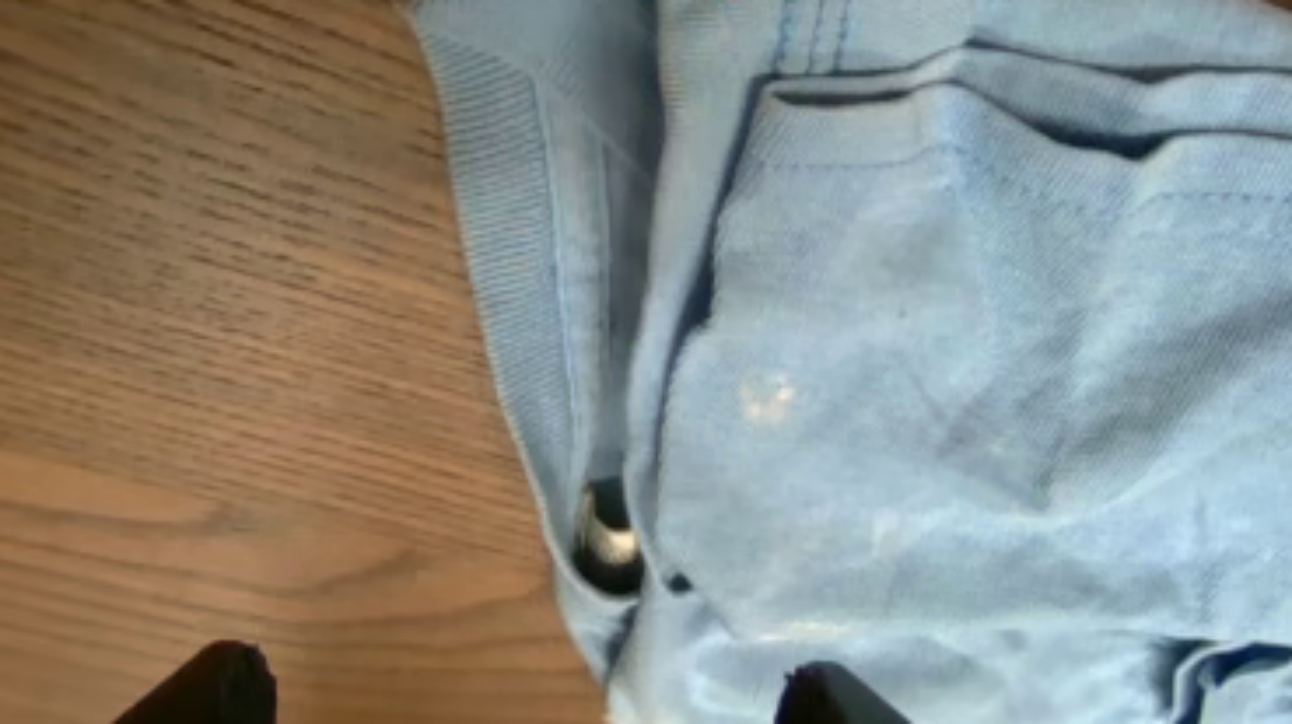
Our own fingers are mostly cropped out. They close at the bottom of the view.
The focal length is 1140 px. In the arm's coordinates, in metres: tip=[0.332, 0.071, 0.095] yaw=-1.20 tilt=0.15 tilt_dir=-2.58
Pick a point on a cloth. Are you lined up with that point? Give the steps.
Cloth: pixel (1069, 309)
Going straight down, the gripper lands at: (510, 140)
Error right in the picture ≈ 0.087 m
Error up in the picture ≈ -0.019 m
Picture right, in the arm's axes = (cos(yaw), sin(yaw)) = (cos(-1.20), sin(-1.20)) = (0.362, -0.932)
Picture up, in the arm's axes = (-sin(yaw), cos(yaw)) = (0.932, 0.362)
Move = error right × picture right + error up × picture up = 0.087 × (0.362, -0.932) + (-0.019) × (0.932, 0.362) = (0.014, -0.088) m
New position = tip + move = (0.332, 0.071) + (0.014, -0.088) = (0.346, -0.017) m
Length of the move = √(0.014² + (-0.088)²) = 0.089 m
Lined up (within 0.02 m)? 0.089 ≥ 0.02, so no
